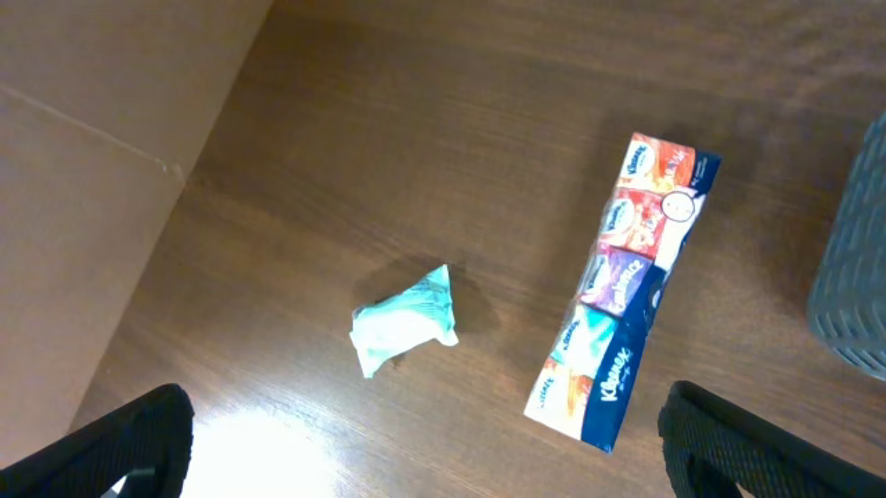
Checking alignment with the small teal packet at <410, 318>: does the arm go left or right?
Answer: From what I can see, left.
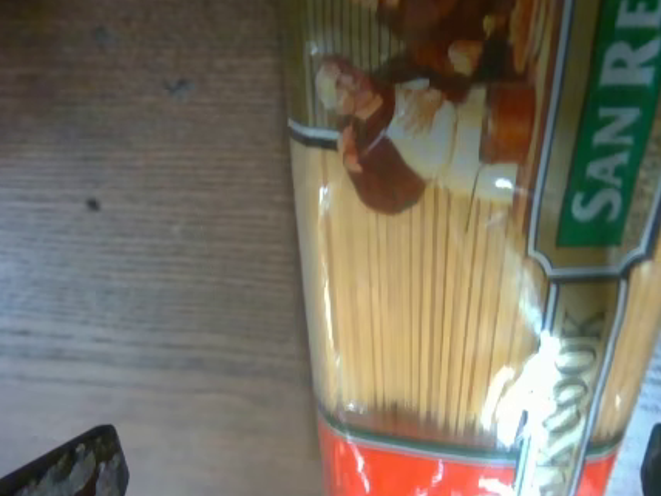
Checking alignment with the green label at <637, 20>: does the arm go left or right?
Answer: From what I can see, right.
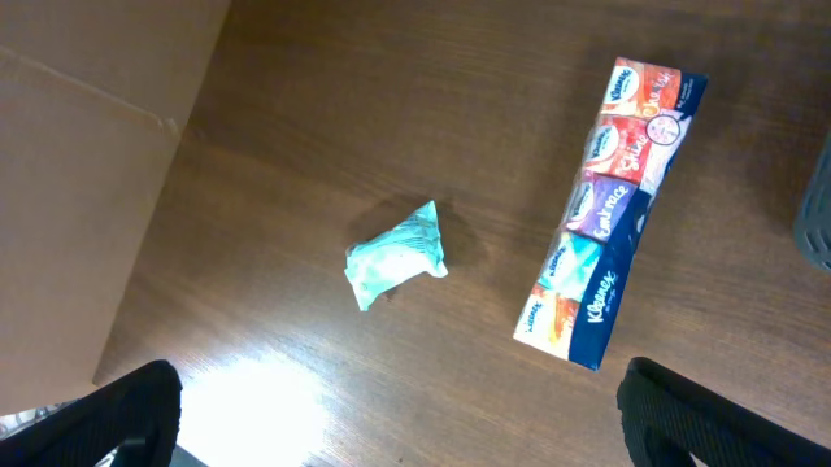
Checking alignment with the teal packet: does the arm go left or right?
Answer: From what I can see, left.
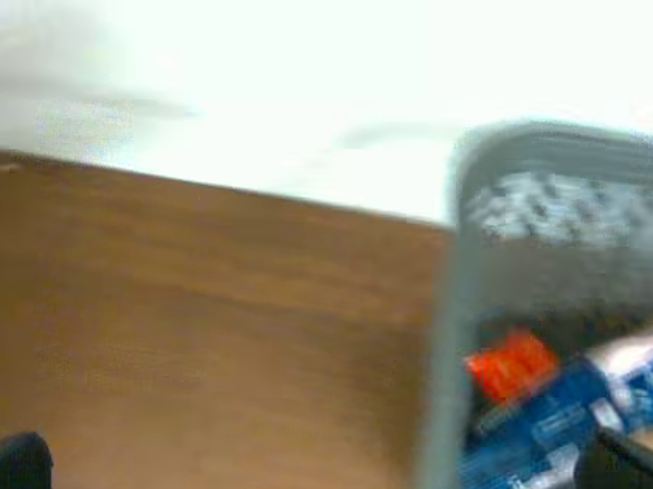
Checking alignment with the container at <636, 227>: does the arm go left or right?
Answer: From what I can see, right.
